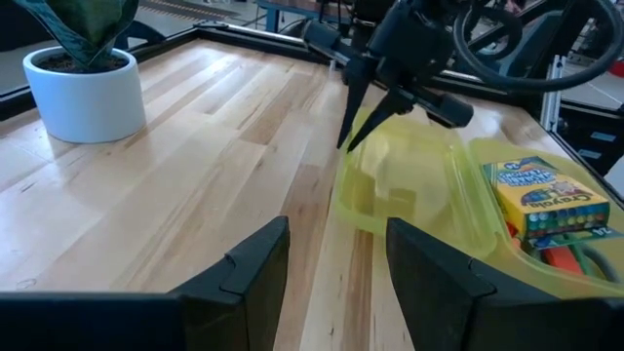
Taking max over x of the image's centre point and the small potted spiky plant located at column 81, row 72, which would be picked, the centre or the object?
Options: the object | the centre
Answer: the centre
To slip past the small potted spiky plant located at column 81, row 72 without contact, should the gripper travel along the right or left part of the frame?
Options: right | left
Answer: right
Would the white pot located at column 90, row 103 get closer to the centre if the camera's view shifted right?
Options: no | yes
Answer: no
